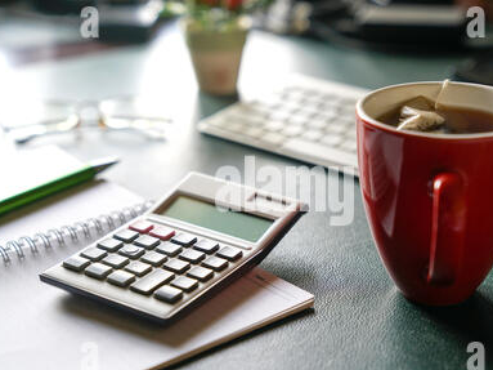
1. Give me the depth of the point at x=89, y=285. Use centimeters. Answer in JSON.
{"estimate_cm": 46.8}
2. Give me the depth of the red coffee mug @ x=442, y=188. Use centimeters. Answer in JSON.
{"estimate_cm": 42.6}
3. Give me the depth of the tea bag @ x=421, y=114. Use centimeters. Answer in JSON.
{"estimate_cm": 47.0}
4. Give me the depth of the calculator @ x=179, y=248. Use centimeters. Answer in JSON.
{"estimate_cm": 49.1}
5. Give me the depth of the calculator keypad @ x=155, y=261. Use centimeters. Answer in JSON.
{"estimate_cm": 48.0}
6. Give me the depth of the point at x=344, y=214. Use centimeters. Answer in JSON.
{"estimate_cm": 57.7}
